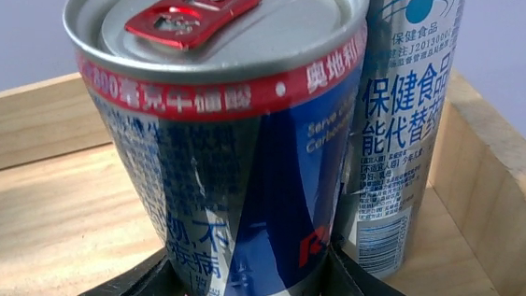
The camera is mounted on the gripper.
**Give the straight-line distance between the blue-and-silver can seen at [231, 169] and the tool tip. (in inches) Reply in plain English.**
Distance from the fingertips to the blue-and-silver can seen at [231, 169]: 3.3 inches.

